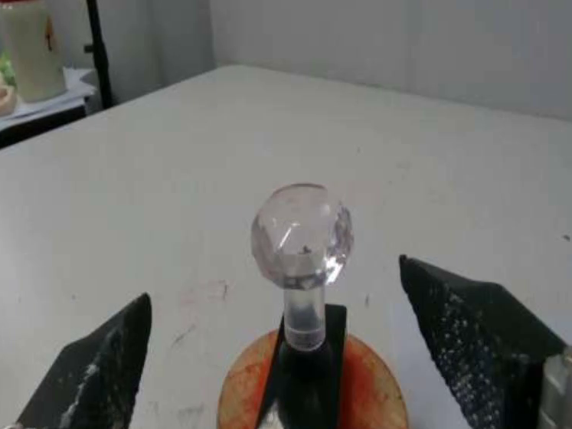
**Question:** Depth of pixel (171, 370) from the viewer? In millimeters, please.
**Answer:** The camera sees pixel (171, 370) at a depth of 177 millimeters.

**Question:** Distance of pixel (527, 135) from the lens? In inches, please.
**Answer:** In this image, the depth of pixel (527, 135) is roughly 14.8 inches.

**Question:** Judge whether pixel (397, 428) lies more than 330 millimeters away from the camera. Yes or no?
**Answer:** No

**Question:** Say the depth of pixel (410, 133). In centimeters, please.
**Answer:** Pixel (410, 133) has a depth from the camera of 38.9 centimeters.

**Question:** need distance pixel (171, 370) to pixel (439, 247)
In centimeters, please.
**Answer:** The estimated distance from pixel (439, 247) to pixel (171, 370) is 17.5 centimeters.

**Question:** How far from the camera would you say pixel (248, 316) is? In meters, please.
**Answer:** Pixel (248, 316) sits 0.205 meters from the camera.

